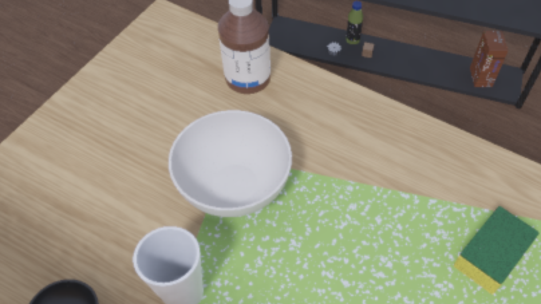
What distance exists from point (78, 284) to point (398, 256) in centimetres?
38.3

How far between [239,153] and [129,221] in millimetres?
168

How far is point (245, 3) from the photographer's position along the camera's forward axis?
2.471 ft

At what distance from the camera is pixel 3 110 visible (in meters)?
1.848

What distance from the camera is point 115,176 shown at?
2.534ft

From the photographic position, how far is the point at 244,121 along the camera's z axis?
2.481ft

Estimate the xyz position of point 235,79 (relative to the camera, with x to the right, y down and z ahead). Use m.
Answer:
(-0.050, -0.103, 0.832)

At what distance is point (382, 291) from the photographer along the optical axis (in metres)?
0.658

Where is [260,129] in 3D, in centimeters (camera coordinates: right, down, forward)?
(-1.2, -2.9, 75.4)

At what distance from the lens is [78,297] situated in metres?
0.666

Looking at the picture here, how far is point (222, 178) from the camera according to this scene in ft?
2.483

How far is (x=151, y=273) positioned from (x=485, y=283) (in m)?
0.389

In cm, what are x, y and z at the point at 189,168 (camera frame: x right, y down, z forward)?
(-10.4, 2.2, 74.5)

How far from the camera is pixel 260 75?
829 millimetres

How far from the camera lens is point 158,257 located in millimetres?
632

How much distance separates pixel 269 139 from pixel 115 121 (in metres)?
0.232
